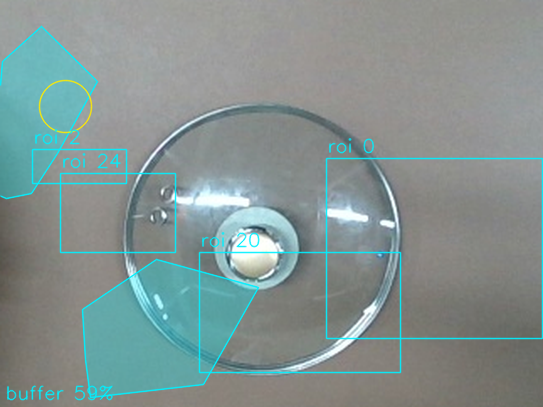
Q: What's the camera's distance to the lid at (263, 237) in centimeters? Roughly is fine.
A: About 52 cm
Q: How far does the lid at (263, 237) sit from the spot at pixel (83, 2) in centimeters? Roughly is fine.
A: About 26 cm
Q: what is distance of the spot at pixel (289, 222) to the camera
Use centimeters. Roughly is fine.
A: About 57 cm
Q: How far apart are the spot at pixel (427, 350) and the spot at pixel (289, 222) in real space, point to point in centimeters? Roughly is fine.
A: About 17 cm
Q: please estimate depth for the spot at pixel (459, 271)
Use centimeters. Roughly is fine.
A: About 58 cm
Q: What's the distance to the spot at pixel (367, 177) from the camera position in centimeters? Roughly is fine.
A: About 57 cm
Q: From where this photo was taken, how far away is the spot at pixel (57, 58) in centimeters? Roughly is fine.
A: About 56 cm
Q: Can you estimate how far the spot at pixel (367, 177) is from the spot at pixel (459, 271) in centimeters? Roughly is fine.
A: About 12 cm
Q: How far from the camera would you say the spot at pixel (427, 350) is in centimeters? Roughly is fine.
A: About 59 cm
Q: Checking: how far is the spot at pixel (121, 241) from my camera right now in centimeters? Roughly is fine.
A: About 58 cm
